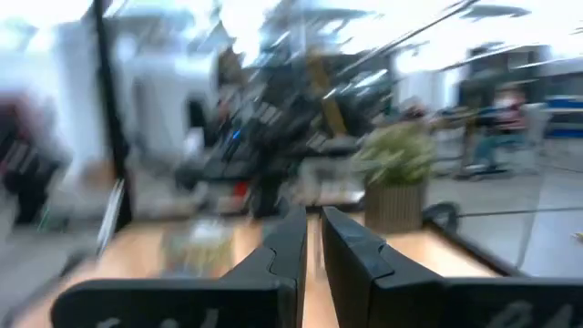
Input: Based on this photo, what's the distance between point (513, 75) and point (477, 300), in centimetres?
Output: 409.1
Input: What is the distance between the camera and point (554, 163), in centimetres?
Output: 324.2
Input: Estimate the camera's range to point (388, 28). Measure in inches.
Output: 125.5
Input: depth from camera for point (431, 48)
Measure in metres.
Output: 3.227
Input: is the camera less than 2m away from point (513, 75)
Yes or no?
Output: No
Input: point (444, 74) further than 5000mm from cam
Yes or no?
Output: No
